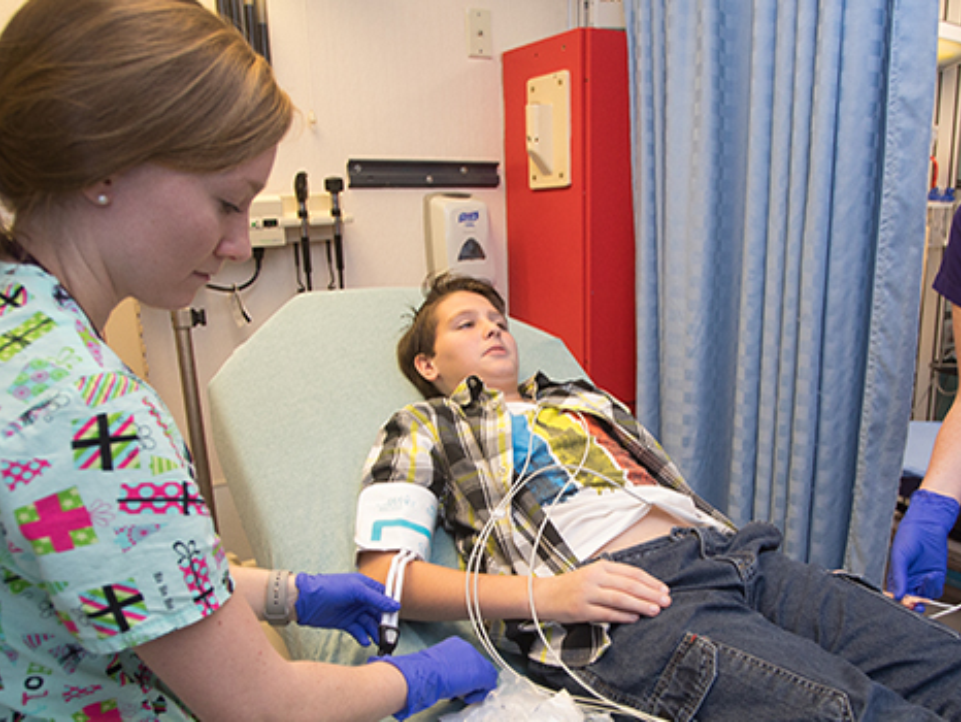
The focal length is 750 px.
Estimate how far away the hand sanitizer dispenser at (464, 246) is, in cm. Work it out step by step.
Edge pixels: (464, 195), (464, 276)
True span ≈ 26.2 cm
Span in the image = 276 − 195 = 81 px
Distance = focal length × true span / span in the image = 750 × 26.2 / 81 = 242.6 cm
